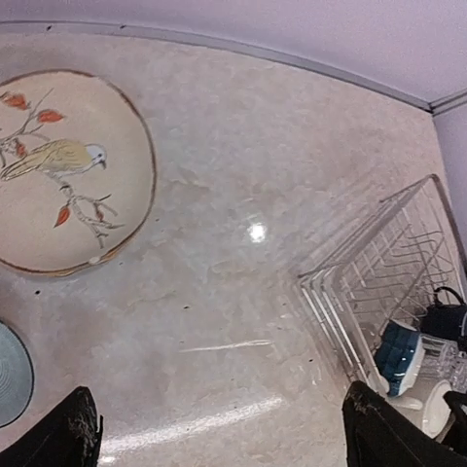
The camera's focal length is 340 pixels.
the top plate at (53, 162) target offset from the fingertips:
left: 15 centimetres, up: 2 centimetres and forward: 23 centimetres
